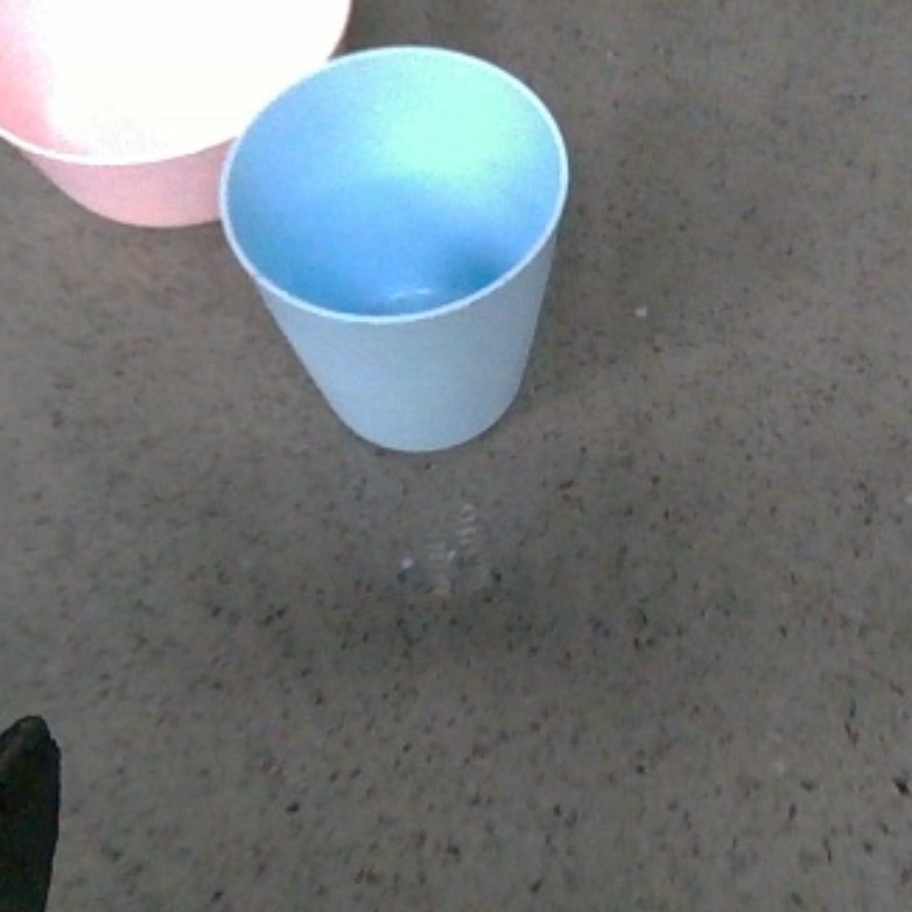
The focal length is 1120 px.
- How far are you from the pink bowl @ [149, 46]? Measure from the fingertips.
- 34.3 centimetres from the fingertips.
